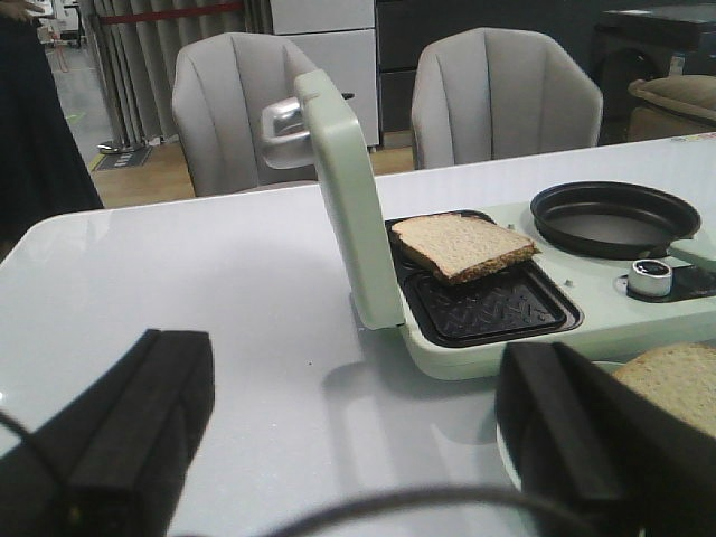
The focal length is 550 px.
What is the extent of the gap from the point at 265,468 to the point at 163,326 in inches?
9.41

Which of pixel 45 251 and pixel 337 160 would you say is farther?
pixel 45 251

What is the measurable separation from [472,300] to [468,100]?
1.017 meters

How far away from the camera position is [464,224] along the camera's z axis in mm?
599

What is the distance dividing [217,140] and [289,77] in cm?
29.0

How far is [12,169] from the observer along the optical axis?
1.877 meters

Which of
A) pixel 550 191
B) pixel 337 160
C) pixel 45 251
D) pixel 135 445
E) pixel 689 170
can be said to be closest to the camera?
pixel 135 445

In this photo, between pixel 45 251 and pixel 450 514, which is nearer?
pixel 450 514

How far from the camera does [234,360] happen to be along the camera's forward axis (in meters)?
0.531

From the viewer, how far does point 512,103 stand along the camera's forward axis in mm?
1416

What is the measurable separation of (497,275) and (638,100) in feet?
5.177

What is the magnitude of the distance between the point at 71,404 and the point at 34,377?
52.9cm

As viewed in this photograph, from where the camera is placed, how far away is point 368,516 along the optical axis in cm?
36.7

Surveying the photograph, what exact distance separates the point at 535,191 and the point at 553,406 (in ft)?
2.623

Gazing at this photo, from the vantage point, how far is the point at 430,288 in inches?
20.39

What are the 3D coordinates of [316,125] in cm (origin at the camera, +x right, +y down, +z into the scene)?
(-2.8, -7.8, 36.3)

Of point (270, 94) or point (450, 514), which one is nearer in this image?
point (450, 514)

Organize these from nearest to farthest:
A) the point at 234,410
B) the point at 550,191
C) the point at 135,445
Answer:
the point at 135,445 → the point at 234,410 → the point at 550,191

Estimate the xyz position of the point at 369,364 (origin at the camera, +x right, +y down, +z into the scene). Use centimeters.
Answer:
(1.0, 11.2, 51.0)

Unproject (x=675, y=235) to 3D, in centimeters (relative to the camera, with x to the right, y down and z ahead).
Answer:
(32.6, -0.8, 57.1)

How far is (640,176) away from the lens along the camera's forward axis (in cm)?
87.4

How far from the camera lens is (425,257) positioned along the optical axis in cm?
53.4

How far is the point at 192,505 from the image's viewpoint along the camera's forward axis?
390 mm
